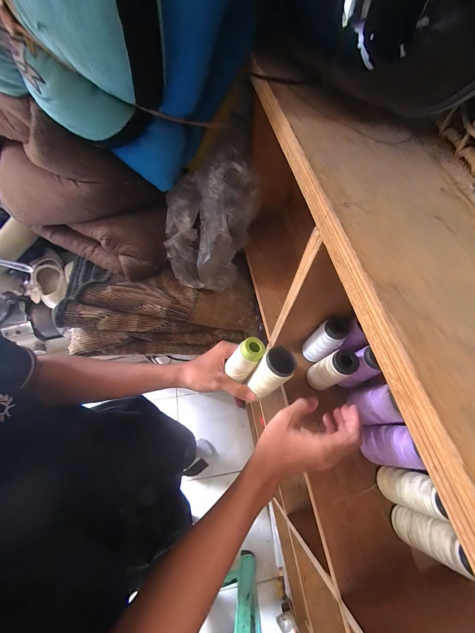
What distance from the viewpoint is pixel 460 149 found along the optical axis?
19.2 centimetres

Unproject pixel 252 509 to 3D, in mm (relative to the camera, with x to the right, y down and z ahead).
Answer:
(18, 226, 281)

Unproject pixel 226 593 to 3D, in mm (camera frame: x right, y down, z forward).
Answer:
(-44, 1133, 982)

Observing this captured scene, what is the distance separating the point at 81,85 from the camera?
0.244m

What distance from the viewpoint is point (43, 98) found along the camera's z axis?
0.251 m

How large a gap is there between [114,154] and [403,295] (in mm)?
375

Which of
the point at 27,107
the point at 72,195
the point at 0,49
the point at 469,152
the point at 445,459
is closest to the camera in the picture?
the point at 445,459

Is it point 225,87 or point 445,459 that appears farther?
point 225,87

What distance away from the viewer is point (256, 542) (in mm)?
1050

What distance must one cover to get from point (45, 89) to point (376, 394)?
0.502 meters

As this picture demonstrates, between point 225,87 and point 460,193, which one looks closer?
point 460,193

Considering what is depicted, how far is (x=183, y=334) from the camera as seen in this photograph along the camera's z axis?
1.683 feet

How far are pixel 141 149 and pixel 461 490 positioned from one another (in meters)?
0.427

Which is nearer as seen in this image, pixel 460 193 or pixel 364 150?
pixel 460 193

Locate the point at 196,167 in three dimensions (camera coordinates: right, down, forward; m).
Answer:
(-0.069, -0.252, 0.406)

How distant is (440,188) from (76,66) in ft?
1.094

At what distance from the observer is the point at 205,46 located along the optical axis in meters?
0.233

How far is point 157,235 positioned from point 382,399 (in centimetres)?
42.8

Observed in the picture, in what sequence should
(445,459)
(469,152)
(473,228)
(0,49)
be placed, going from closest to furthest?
1. (445,459)
2. (473,228)
3. (469,152)
4. (0,49)

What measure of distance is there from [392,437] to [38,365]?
0.470 metres

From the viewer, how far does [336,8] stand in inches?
5.96

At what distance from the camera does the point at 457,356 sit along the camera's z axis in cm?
12.6

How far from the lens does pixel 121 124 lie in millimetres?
273
